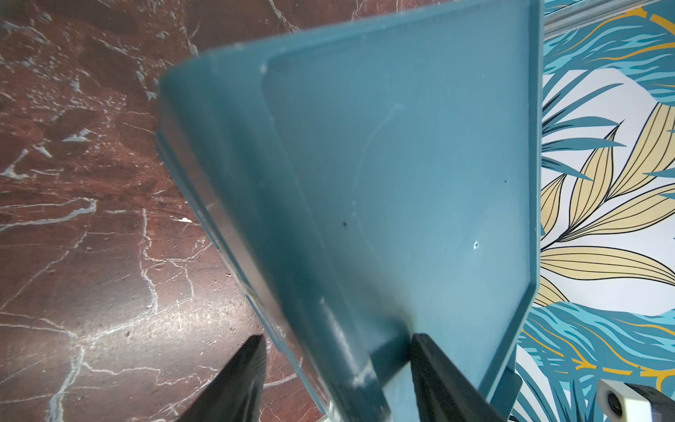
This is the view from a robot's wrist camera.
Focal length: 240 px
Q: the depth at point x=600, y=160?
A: The depth is 0.48 m.
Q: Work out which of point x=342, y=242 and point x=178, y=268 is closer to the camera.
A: Point x=342, y=242, it seems.
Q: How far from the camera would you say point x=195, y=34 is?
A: Maybe 0.22 m.
